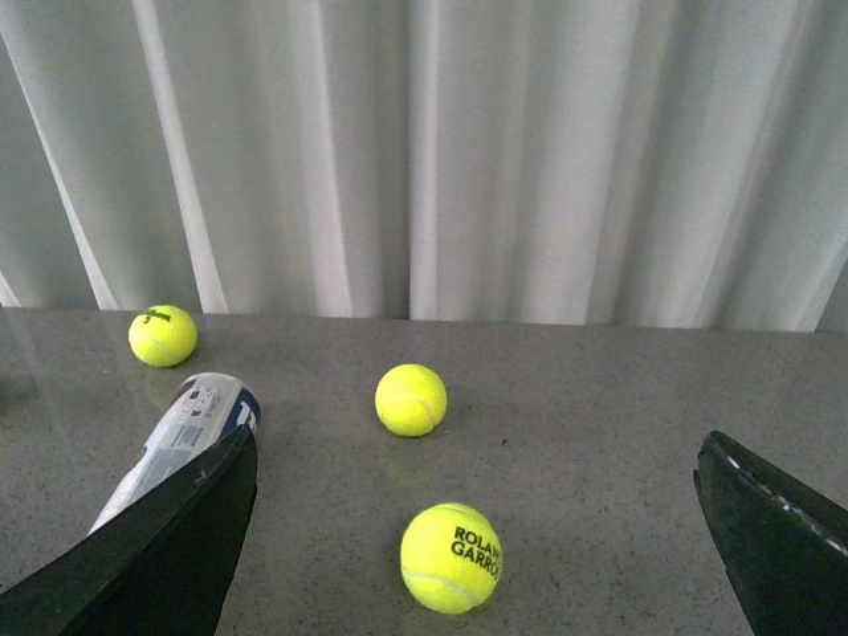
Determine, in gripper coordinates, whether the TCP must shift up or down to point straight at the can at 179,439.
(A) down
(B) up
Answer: A
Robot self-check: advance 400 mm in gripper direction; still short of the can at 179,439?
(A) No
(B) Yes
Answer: A
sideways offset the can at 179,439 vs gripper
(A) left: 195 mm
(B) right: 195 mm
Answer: A
